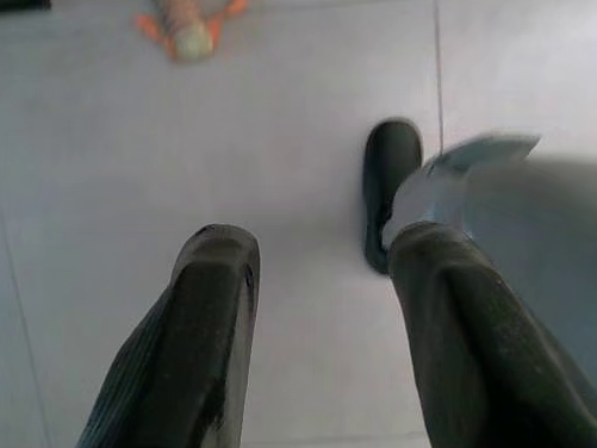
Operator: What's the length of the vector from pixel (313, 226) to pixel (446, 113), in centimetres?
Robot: Pixel (313, 226) and pixel (446, 113) are 20.5 cm apart.
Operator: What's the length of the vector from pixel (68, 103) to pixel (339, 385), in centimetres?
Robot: Pixel (68, 103) and pixel (339, 385) are 48.9 cm apart.
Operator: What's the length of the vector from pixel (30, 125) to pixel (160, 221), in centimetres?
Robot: Pixel (30, 125) and pixel (160, 221) are 19.7 cm apart.
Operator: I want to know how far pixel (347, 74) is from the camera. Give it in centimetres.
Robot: The camera is separated from pixel (347, 74) by 56.3 cm.
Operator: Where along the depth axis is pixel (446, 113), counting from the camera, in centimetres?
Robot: Pixel (446, 113) has a depth from the camera of 56.7 cm.
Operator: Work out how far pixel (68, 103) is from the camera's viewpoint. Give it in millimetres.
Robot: From where the picture was taken, pixel (68, 103) is about 584 mm away.
